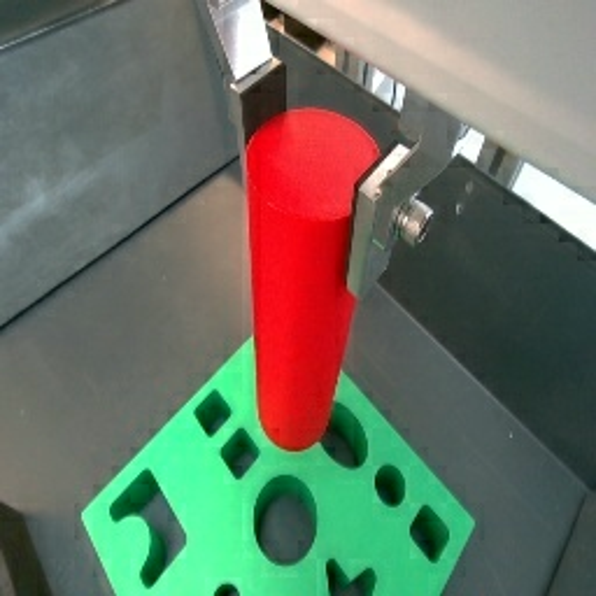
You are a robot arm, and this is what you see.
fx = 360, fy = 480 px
camera to the point at (161, 282) distance pls
I need it in centimeters.
Answer:
46.4
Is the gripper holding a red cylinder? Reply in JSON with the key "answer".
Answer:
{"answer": "yes"}
Need depth of the point at (266, 206) from the camera. I need it in centimeters.
Answer:
12.3
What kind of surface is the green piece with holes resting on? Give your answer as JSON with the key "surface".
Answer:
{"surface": "a smooth, dark grey floor with grey walls around it"}
The green block at (199, 478) vs the point at (110, 355): is the first one farther from the camera? Write 1 for yes and 0 for no.
Answer:
0
Between the point at (434, 557) and the point at (555, 406), which is further from where the shot was taken?
Answer:
point at (555, 406)
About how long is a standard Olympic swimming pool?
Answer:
50 metres
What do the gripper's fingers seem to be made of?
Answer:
They seem to be made of metal.
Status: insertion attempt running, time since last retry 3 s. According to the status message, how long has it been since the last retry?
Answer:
3 seconds
